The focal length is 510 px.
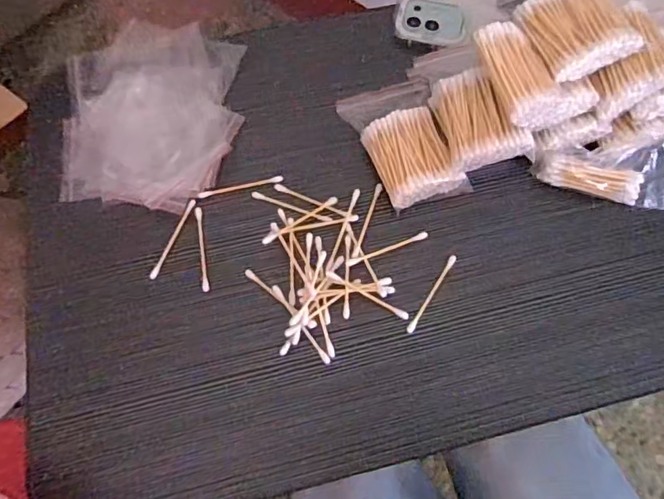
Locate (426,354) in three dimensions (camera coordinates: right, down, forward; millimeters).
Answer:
(87, 95, 468)

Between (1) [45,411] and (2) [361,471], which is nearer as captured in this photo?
(1) [45,411]

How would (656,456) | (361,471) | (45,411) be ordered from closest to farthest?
(45,411), (361,471), (656,456)

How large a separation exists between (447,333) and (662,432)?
22.66 inches

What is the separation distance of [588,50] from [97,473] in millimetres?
458

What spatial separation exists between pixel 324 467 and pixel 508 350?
0.624 feet

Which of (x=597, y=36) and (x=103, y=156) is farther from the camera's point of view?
(x=103, y=156)

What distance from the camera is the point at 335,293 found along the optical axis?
1.298ft

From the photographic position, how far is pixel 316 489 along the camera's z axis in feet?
1.425

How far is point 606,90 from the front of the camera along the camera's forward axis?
36.9 centimetres

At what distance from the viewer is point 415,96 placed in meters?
0.444

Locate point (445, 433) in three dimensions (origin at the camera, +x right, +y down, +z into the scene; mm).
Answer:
(100, 158, 450)

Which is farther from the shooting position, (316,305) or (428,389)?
(428,389)

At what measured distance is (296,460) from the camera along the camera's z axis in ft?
1.438

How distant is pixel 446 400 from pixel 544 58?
0.296m

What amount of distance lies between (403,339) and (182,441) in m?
0.199

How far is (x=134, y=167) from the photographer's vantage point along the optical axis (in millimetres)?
436

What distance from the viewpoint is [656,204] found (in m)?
0.400

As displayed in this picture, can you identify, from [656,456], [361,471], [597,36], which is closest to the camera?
[597,36]

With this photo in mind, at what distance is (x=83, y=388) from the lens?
0.398 meters

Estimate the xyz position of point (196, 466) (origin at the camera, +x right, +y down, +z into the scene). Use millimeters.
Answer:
(-102, 165, 417)

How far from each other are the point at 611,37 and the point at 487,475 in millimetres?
359

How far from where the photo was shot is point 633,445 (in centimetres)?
79.6
